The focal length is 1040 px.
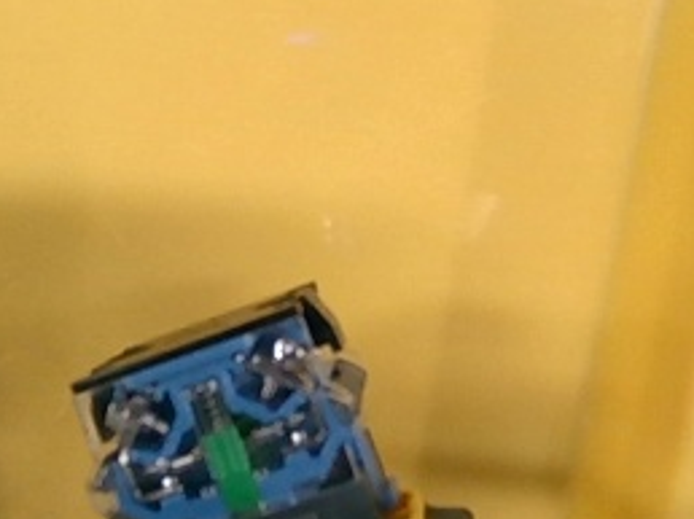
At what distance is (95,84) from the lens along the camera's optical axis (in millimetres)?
192

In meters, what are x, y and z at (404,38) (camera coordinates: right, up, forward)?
(0.011, 0.041, 0.192)

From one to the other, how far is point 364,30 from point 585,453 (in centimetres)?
9.5

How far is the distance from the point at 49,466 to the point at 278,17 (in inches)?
3.94

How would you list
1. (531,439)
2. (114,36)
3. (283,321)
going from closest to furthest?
(283,321), (114,36), (531,439)

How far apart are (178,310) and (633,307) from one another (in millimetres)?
87

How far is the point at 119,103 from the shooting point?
19.3 centimetres

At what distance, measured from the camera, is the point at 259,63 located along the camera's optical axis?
192 millimetres

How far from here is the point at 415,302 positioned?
20.4 cm

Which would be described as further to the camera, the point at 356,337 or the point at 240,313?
the point at 356,337

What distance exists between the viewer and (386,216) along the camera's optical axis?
0.200 metres

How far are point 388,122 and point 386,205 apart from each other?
0.016m

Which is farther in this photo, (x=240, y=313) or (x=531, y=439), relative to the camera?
(x=531, y=439)

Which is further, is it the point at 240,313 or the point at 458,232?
the point at 458,232

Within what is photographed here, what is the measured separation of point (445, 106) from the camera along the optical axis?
0.195 metres

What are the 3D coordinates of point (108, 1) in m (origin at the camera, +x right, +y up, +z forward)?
(-0.044, 0.047, 0.188)

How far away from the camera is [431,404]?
0.687 ft

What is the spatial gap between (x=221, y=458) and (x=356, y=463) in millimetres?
18

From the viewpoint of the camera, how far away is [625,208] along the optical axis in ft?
0.657

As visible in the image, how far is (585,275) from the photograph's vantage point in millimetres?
204

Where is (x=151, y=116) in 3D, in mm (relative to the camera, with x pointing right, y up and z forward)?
(-36, 27, 194)

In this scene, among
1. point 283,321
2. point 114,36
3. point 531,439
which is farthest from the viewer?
point 531,439

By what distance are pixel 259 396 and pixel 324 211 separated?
2.56 inches
